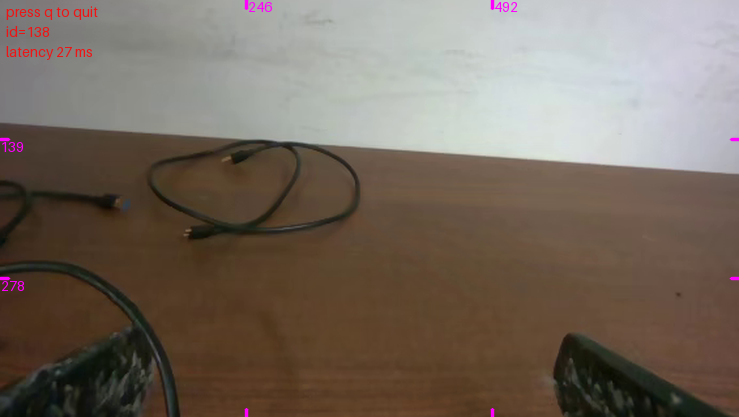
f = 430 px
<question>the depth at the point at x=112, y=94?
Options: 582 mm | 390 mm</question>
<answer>582 mm</answer>
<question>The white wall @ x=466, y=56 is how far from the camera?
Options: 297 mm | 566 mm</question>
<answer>566 mm</answer>
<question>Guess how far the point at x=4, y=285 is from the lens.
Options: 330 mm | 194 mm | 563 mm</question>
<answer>330 mm</answer>
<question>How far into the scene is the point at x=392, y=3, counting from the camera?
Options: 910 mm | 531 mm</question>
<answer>531 mm</answer>
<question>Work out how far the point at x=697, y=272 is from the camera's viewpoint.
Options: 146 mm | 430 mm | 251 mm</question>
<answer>430 mm</answer>
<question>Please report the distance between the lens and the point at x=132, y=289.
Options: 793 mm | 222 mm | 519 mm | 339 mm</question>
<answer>339 mm</answer>
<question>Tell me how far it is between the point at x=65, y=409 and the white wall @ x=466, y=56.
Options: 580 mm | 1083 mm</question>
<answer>580 mm</answer>
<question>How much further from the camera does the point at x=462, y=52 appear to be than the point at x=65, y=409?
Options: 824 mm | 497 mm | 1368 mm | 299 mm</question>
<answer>497 mm</answer>
